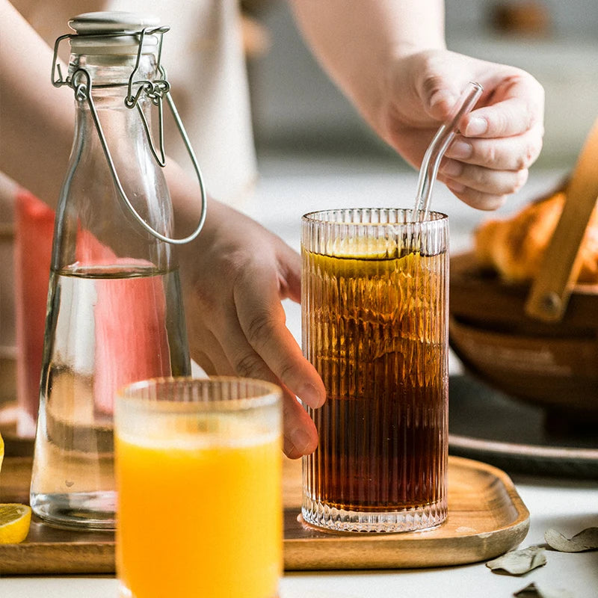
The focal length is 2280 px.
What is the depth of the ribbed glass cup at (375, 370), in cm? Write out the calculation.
Opposite edges: (375, 208), (375, 533)
True size ~ 14.1 cm
Size in pixels = 533 - 208 = 325 px
Depth = focal length * true size / size in pixels = 2280 * 14.1 / 325 = 98.9 cm
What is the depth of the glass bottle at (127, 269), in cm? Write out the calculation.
Opposite edges: (133, 16), (104, 528)
True size ~ 22.4 cm
Size in pixels = sqrt((133 - 104)**2 + (528 - 16)**2) = 513 px
Depth = focal length * true size / size in pixels = 2280 * 22.4 / 513 = 99.6 cm
